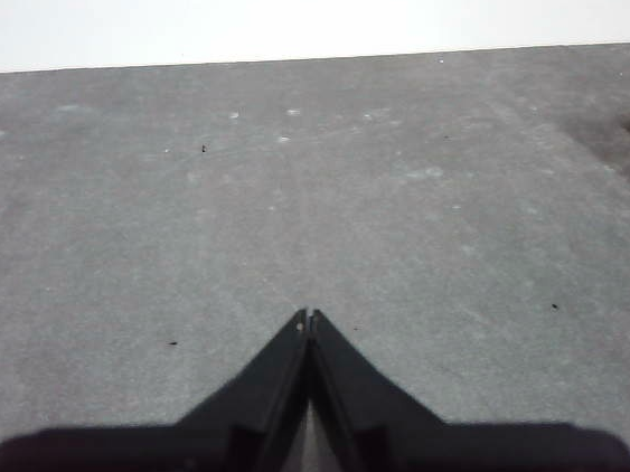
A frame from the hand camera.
Along the viewing direction, how far away is point <617, 180>, in cm? Answer in JSON.
Answer: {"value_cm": 42.1}
What's the camera's distance to point <31, 41>, in cm? Answer in JSON.
Answer: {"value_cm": 65.0}
In this picture, how far from the camera is point <231, 36>, in cm? Answer in JSON.
Answer: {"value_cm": 67.8}
Depth comparison between point <182, 25> and point <292, 329>: which is farther? Answer in JSON.
Answer: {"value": "point <182, 25>"}
